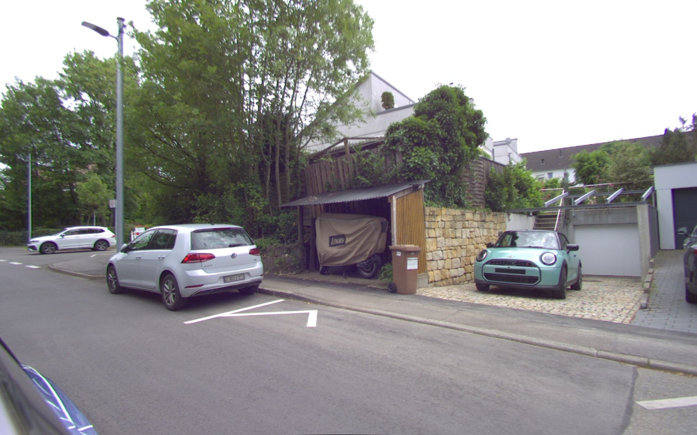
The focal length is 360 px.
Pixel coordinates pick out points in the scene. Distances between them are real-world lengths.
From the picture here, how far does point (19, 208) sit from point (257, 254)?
37618 millimetres

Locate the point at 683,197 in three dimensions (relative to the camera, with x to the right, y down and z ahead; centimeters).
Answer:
(1179, -65, 1257)

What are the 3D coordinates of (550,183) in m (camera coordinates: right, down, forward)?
(11.60, -1.80, 20.24)

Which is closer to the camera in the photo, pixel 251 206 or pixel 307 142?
pixel 307 142

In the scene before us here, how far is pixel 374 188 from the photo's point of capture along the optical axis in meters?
8.99

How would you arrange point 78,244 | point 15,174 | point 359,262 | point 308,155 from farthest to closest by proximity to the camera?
1. point 15,174
2. point 78,244
3. point 308,155
4. point 359,262

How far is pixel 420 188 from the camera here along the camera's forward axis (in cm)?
826

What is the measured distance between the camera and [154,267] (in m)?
6.49

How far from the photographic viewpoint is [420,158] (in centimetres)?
882

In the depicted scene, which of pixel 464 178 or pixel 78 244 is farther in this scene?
pixel 78 244

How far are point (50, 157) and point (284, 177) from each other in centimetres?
3138

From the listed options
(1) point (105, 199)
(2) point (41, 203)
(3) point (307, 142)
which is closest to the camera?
(3) point (307, 142)

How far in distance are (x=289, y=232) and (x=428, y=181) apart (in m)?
4.53

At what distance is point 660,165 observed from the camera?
14.6 meters

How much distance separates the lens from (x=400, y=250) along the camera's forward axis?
6986 mm

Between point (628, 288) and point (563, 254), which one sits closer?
point (563, 254)

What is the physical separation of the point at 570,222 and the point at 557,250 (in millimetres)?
10541

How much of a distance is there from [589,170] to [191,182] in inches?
1343

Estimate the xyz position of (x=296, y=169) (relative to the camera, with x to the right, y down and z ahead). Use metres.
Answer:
(-1.39, -1.35, 10.82)

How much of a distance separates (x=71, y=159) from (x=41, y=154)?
4.72 metres

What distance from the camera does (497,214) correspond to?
11668 millimetres

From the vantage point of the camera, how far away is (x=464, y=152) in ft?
32.2

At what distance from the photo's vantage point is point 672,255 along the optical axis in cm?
1065
